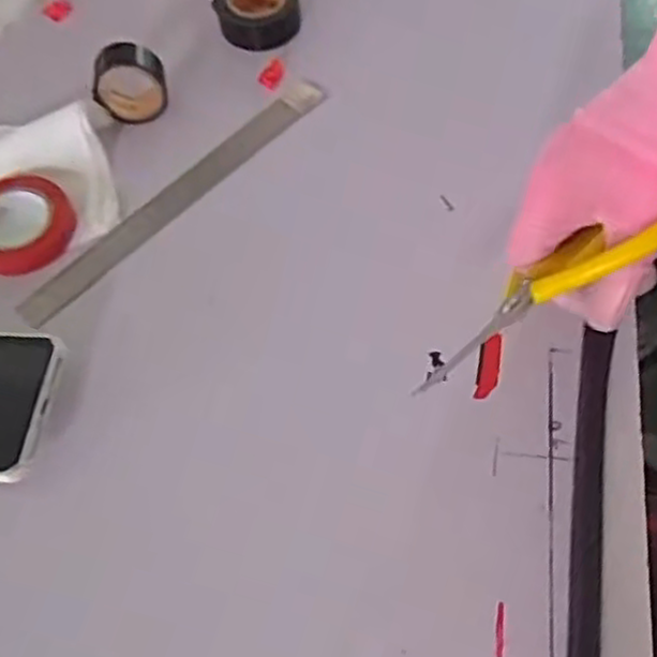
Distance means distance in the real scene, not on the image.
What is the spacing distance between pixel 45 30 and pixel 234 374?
29.0 centimetres

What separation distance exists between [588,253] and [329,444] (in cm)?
14.9

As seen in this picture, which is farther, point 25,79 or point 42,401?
point 25,79

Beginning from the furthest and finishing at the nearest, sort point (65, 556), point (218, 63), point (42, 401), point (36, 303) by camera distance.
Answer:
point (218, 63) > point (36, 303) > point (42, 401) > point (65, 556)

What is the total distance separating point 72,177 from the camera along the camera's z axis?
472 millimetres

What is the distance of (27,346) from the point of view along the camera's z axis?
1.293 feet

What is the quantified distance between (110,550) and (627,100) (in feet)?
0.959

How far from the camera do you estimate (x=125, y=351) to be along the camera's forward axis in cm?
39.8

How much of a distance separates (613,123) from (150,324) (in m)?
0.238

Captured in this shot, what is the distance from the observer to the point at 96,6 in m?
0.547

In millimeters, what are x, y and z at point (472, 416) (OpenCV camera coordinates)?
(71, 45, 370)

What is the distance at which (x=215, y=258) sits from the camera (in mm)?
427

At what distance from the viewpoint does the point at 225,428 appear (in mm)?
380

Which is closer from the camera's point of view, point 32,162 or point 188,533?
point 188,533

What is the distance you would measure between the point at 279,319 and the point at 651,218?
185 millimetres

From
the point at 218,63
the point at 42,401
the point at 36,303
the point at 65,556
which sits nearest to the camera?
the point at 65,556

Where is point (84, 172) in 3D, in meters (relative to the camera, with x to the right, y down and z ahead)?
(-0.139, -0.084, 0.470)

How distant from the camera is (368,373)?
38.7 centimetres

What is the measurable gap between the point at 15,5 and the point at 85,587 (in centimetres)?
40.2

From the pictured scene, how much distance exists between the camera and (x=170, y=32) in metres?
0.528

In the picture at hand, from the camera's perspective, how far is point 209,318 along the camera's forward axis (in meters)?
0.412

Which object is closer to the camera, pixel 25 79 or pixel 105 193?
pixel 105 193

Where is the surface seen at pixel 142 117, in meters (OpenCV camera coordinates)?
(-0.110, -0.120, 0.494)
